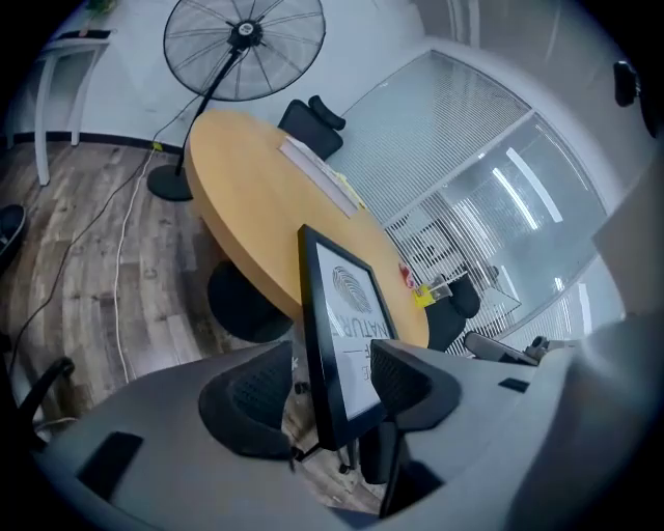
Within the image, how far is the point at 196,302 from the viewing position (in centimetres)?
62.8

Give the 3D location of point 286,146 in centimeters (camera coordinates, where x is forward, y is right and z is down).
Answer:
(33.4, -11.7, -30.2)

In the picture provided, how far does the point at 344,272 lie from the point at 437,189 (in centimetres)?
106.4

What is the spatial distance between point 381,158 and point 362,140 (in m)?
0.26

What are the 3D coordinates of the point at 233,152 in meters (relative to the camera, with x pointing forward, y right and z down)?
(0.178, -0.146, -0.165)

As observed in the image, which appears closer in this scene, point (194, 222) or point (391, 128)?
point (194, 222)

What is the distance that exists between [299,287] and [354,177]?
1245 millimetres

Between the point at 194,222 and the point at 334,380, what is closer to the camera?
the point at 334,380

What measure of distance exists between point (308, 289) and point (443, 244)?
107.4 cm

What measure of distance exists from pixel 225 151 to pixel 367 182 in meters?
1.12

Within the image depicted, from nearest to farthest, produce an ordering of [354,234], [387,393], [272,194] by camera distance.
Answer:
[387,393] < [272,194] < [354,234]

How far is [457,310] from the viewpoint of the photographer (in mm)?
743

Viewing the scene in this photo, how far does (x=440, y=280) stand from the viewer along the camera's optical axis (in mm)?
514

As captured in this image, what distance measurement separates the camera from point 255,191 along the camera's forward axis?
0.17 meters

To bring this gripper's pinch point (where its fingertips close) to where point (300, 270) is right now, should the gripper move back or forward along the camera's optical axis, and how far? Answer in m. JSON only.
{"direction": "forward", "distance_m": 0.039}

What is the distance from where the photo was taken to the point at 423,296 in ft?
1.67

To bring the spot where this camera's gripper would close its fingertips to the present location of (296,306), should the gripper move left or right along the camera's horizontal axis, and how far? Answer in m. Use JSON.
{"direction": "left", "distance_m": 0.039}

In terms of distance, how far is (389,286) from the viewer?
36.0cm

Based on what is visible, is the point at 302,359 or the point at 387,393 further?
the point at 302,359

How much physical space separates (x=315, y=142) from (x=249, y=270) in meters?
1.34

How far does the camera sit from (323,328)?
0.367ft

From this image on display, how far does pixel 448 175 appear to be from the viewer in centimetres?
80.4

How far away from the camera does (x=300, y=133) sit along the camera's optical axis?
0.97 m

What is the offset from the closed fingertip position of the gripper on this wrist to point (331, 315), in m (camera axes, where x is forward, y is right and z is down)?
(0.026, -0.009, -0.008)

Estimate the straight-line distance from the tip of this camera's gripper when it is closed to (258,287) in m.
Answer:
0.08

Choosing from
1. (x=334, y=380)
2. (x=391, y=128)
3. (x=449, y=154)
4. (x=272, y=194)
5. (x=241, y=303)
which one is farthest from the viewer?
(x=391, y=128)

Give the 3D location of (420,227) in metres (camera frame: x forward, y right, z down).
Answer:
(0.958, 0.590, -0.252)
